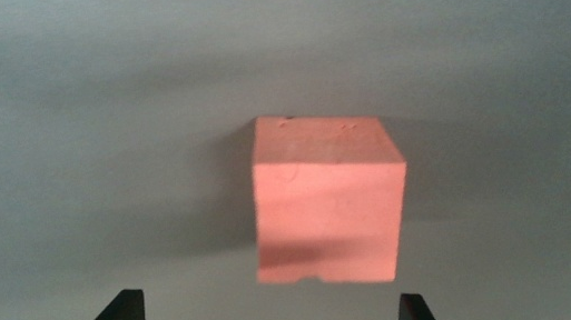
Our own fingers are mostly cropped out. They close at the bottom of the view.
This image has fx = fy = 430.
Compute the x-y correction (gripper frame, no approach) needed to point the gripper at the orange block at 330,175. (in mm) Shift 22 millimetres to the right and 54 millimetres up.
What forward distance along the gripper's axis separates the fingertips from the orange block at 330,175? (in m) Approximately 0.010 metres.
